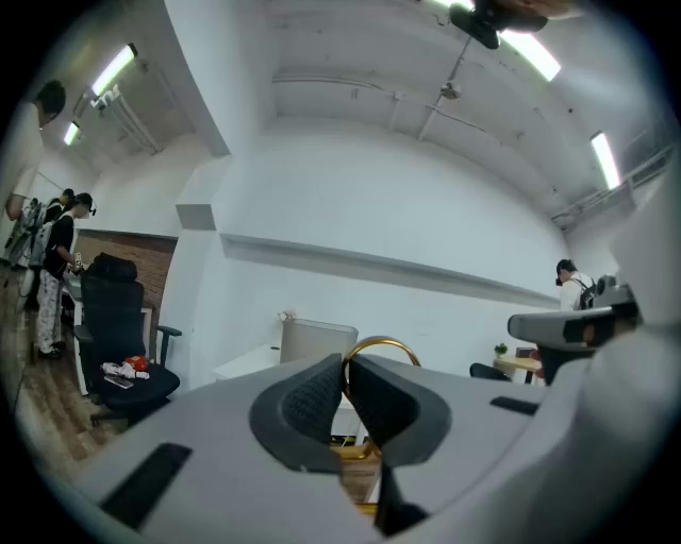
Input: How far does the camera sit from the point at (x=436, y=203), in centimetres?
Output: Approximately 122.9 centimeters.
Input: which is nearer, the point at (x=259, y=156) or the point at (x=325, y=342)
Output: The point at (x=325, y=342), it seems.
Input: Is the point at (x=331, y=347) or is the point at (x=279, y=163) the farther one from the camera?
Output: The point at (x=279, y=163) is the farther one.
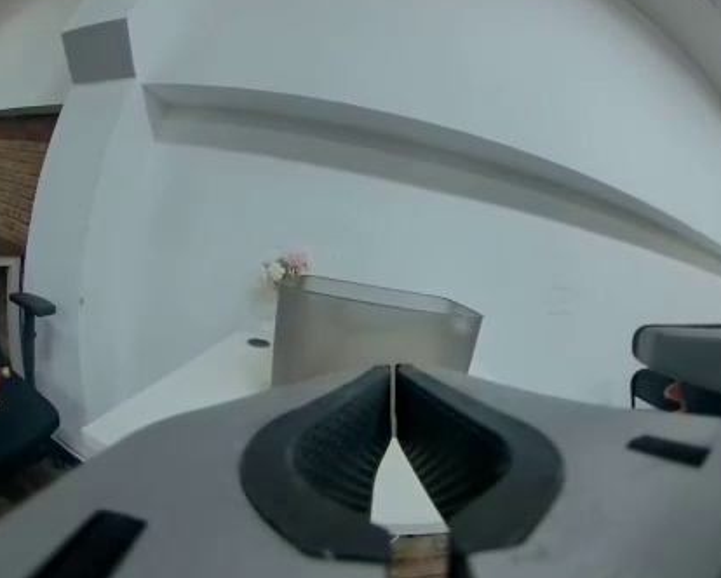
Input: How far does the camera sit from the point at (x=599, y=230), in centimetres?
Output: Approximately 85.2 centimeters.
Input: which is nearer, the point at (x=570, y=342) or the point at (x=202, y=206)
Output: The point at (x=202, y=206), it seems.
Input: Is the point at (x=537, y=368) or is the point at (x=587, y=127) the farther one from the camera?
Output: The point at (x=537, y=368) is the farther one.
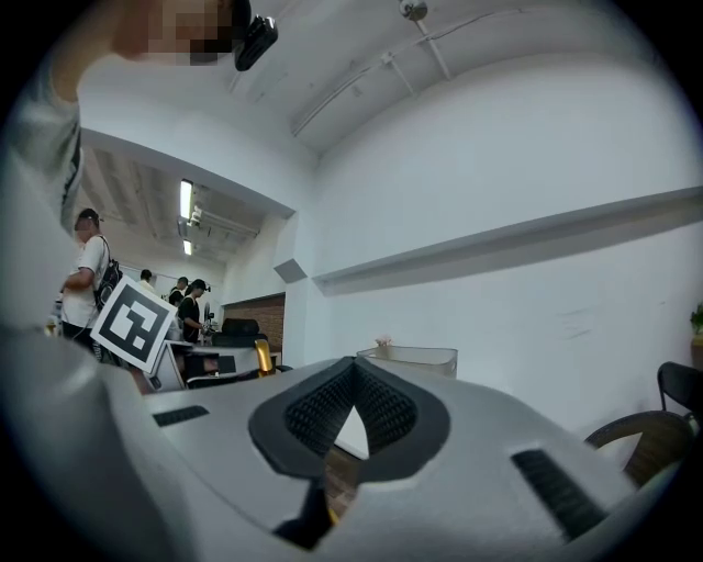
Input: How far does the camera sit from the point at (x=230, y=228), in centimetres?
Output: Approximately 310.9 centimeters.
Input: which is nearer, the point at (x=240, y=190) or the point at (x=319, y=168)
Output: The point at (x=240, y=190), it seems.
Input: Is the point at (x=219, y=282) or is the point at (x=336, y=300) the farther one from the camera?
Output: The point at (x=219, y=282) is the farther one.
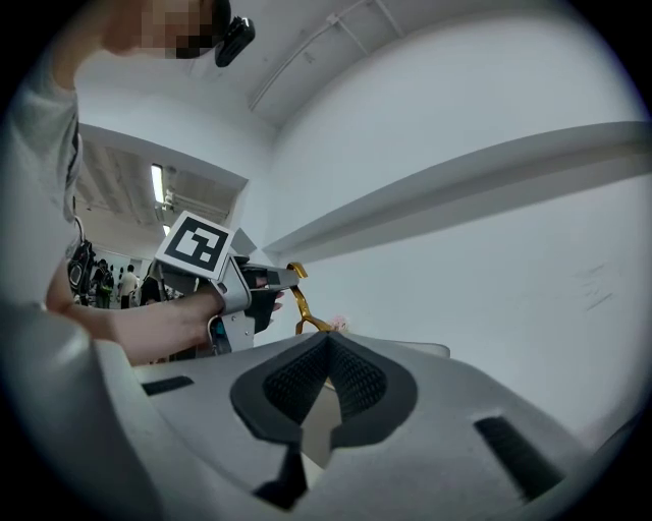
Input: How far does the camera sit from the point at (x=381, y=226), in centimetres?
Output: Approximately 64.8 centimeters.
Input: which is nearer, the point at (x=258, y=329) or the point at (x=377, y=255)
Output: The point at (x=258, y=329), it seems.
Input: Is the point at (x=371, y=236) or is the point at (x=214, y=316) the farther one from the camera?
Output: The point at (x=371, y=236) is the farther one.
